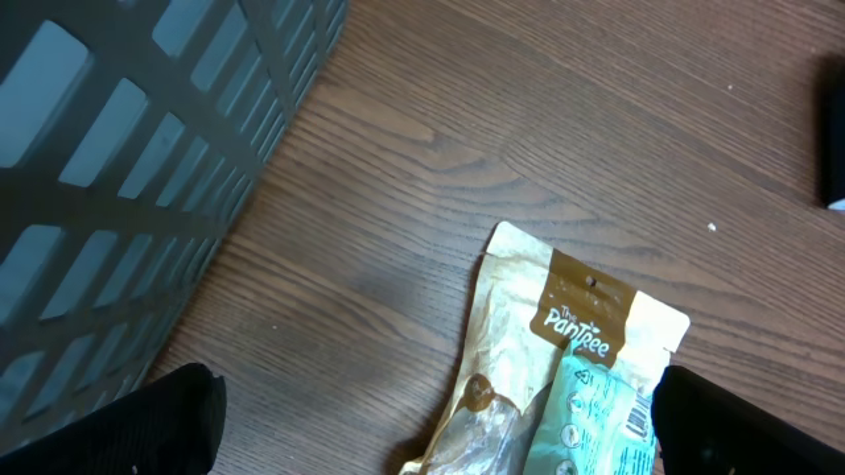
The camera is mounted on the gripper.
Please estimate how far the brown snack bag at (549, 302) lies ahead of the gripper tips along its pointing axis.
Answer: about 16.4 centimetres
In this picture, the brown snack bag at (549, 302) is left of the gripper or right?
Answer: right
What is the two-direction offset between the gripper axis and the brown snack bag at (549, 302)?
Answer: right: 8.2 centimetres, then down: 8.9 centimetres
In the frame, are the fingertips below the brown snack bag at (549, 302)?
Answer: yes
